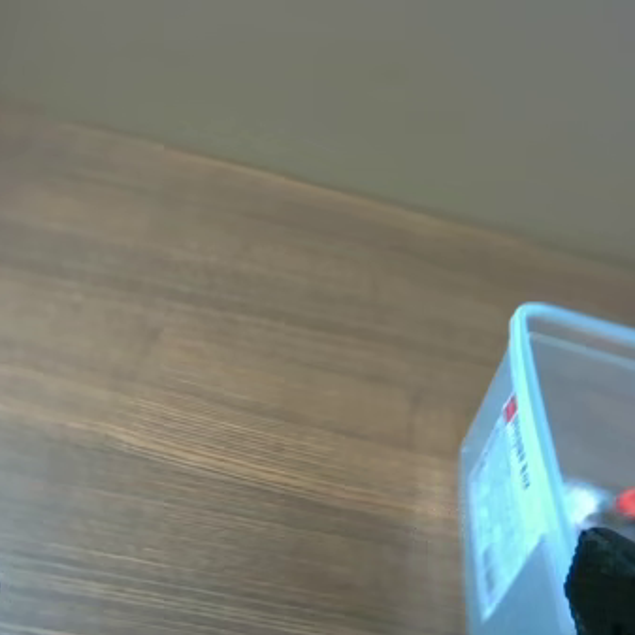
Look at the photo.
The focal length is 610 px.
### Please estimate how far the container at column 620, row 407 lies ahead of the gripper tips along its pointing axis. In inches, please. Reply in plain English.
7.9 inches or so.

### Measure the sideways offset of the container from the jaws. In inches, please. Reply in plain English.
6.9 inches to the right, approximately.

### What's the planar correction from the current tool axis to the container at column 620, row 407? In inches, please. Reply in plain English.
The gripper should go 6.9 inches to the right and 4.0 inches down.

